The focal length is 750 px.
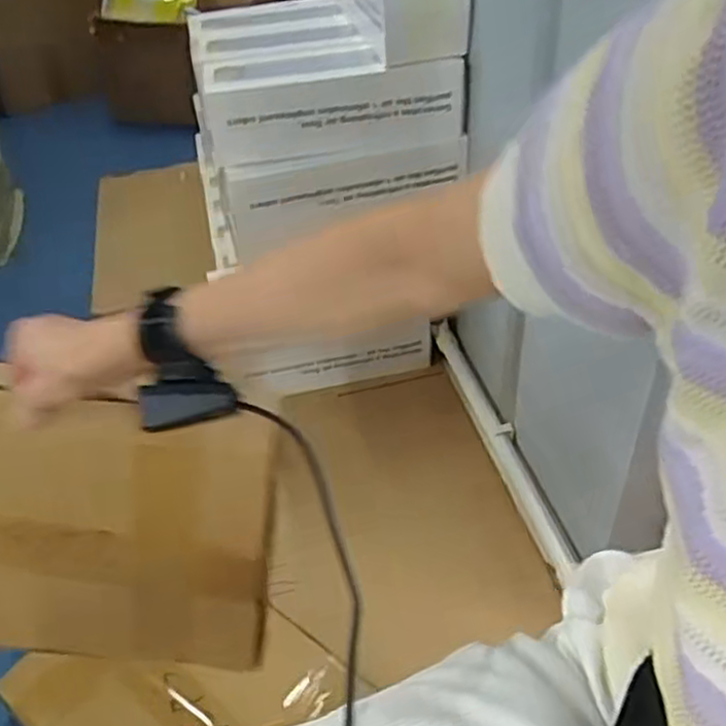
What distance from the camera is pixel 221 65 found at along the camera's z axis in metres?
1.018

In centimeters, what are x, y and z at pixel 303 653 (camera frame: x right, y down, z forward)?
(-6.6, 31.6, 81.8)

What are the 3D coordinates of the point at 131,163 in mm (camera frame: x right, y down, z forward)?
(-613, -528, 1959)

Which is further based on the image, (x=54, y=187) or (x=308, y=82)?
(x=54, y=187)

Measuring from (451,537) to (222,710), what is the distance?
360mm

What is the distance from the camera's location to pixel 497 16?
3.068 feet

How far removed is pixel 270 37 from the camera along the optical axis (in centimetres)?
107.5

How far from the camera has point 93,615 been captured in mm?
636

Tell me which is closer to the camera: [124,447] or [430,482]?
[124,447]

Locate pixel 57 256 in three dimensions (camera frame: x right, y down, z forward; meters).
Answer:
(-0.707, -0.245, 1.709)

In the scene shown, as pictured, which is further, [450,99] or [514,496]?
[514,496]

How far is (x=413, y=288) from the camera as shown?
0.443 meters

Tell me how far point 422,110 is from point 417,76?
0.147 feet

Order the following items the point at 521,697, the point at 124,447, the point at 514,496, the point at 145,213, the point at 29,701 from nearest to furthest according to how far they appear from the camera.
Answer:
the point at 521,697 < the point at 124,447 < the point at 29,701 < the point at 514,496 < the point at 145,213

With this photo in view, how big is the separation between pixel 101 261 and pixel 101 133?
0.515 metres

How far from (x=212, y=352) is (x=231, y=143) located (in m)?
0.532

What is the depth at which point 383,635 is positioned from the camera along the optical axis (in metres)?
0.870

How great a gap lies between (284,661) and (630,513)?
39.1 centimetres

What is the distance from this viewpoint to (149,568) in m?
0.636

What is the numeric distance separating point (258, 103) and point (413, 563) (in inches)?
24.12

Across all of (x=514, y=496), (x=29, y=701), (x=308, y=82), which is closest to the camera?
(x=29, y=701)

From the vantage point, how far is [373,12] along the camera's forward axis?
113.4cm

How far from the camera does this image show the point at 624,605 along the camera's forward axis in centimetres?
42.7
